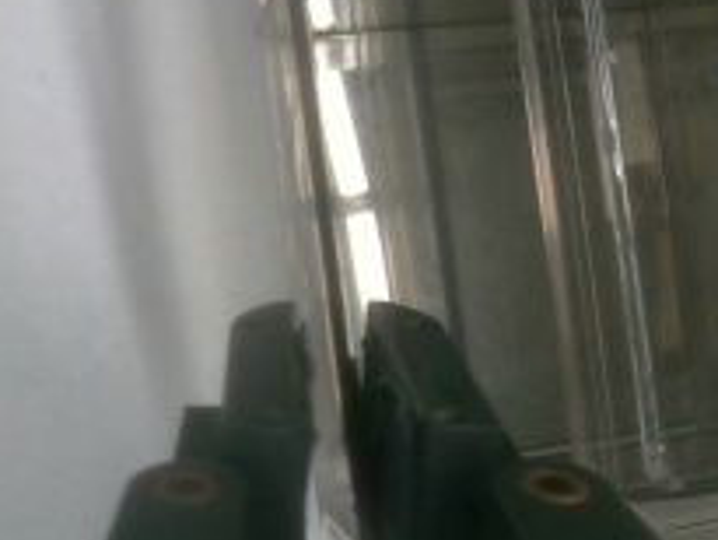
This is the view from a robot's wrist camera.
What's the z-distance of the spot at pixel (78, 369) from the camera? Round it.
18 centimetres
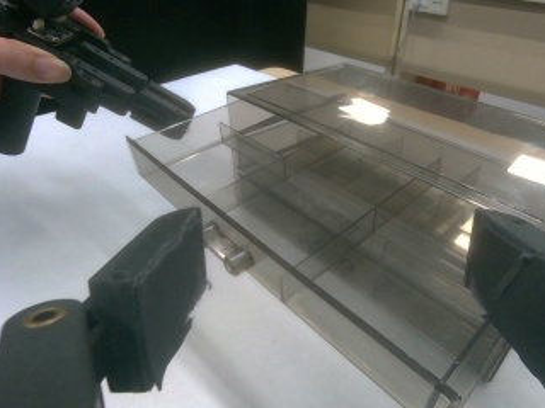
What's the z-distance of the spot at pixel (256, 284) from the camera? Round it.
26 centimetres
